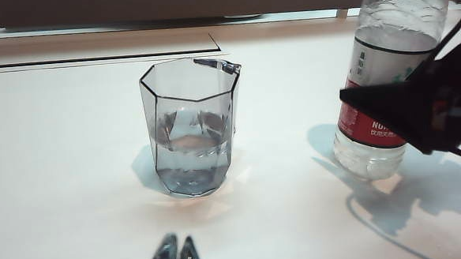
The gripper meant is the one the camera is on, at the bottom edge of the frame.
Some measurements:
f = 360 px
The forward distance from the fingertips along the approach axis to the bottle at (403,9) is 20.7 cm.
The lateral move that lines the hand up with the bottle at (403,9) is 14.8 cm to the right.
